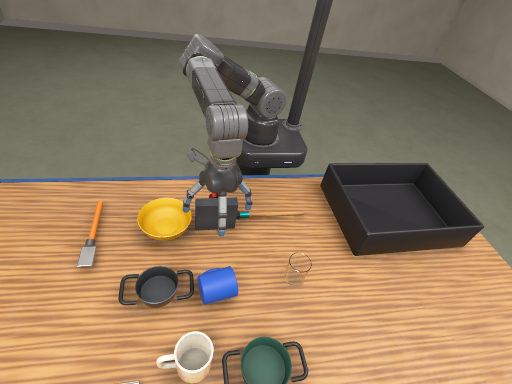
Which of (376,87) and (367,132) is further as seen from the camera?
(376,87)

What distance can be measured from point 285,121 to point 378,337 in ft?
3.016

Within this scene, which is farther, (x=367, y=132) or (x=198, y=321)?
(x=367, y=132)

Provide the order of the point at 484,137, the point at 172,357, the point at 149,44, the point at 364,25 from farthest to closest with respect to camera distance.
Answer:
the point at 364,25
the point at 149,44
the point at 484,137
the point at 172,357

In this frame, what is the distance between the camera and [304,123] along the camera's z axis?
3051mm

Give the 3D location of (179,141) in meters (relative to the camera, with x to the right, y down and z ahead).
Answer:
(-0.643, -0.425, 2.535)

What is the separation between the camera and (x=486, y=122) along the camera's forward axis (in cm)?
371.5

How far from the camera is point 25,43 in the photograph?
3.425 m

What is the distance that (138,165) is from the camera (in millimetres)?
2251

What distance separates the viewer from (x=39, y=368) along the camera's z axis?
608mm

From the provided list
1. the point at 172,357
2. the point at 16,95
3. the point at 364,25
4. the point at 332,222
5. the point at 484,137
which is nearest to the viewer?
the point at 172,357

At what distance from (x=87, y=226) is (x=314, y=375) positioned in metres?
0.714

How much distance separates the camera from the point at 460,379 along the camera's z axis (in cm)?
71.2

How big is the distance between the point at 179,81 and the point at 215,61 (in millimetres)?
2744

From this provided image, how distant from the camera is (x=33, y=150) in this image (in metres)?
2.202

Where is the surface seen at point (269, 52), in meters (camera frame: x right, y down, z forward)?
(0.195, -2.017, 4.358)

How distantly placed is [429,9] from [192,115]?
441.1 cm

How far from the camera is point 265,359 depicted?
67.6 cm

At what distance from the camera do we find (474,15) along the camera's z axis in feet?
14.999

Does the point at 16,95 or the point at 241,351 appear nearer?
the point at 241,351

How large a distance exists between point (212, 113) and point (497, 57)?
5371 mm

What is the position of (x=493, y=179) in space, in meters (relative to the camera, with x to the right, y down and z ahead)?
(2.222, -0.117, 2.819)

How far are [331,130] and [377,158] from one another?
1.757 feet
